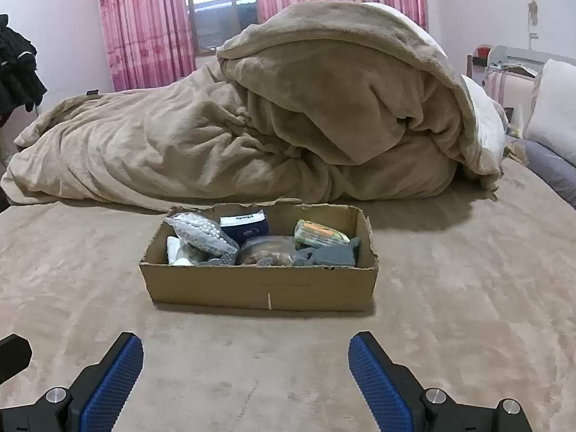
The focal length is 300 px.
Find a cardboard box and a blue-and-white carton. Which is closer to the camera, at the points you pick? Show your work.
Cardboard box: at (260, 287), depth: about 30.3 cm
Blue-and-white carton: at (244, 224), depth: about 34.4 cm
Depths: 30.3 < 34.4
Answer: cardboard box
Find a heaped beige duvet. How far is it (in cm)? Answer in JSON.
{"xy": [298, 131], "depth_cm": 44.4}
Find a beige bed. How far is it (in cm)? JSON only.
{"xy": [250, 419], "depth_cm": 22.9}
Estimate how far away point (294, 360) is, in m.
0.273
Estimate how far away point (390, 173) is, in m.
0.473
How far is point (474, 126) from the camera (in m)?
0.363
